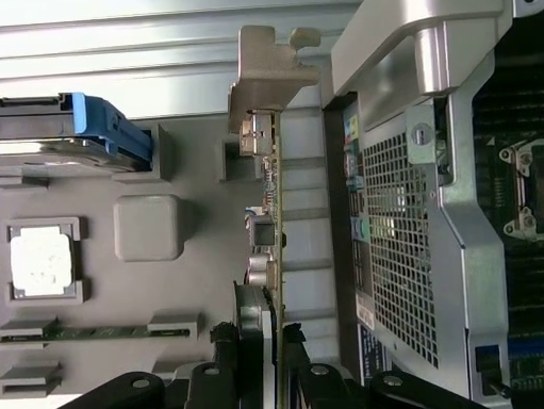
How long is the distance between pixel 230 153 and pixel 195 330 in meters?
0.129

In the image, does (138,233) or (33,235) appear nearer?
(138,233)

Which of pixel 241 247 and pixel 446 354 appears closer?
pixel 446 354

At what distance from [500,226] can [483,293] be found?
0.597 ft

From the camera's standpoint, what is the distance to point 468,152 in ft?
0.599

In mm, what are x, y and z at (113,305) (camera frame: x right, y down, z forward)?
(-123, 78, 314)

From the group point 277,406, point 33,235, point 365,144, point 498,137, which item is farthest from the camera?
point 498,137

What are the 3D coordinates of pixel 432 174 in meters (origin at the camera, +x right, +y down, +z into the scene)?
(0.069, -0.013, 0.185)

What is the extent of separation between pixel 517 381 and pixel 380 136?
0.230 meters

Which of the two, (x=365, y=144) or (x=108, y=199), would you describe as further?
(x=108, y=199)

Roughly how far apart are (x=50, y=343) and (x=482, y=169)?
339mm

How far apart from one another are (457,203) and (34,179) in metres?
0.271

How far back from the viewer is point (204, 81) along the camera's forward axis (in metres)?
0.326

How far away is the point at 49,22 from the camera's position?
0.317 meters

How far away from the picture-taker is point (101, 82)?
321 millimetres

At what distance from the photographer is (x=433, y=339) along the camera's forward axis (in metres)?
0.195

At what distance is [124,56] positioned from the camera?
0.322 m

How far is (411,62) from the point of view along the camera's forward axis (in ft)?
0.643

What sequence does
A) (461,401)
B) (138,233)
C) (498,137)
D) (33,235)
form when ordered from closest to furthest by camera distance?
1. (461,401)
2. (138,233)
3. (33,235)
4. (498,137)

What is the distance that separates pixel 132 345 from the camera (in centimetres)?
31.5

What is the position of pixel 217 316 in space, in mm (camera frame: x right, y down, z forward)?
(-42, 87, 322)

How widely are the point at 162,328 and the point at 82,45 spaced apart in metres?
0.227

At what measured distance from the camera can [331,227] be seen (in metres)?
0.317
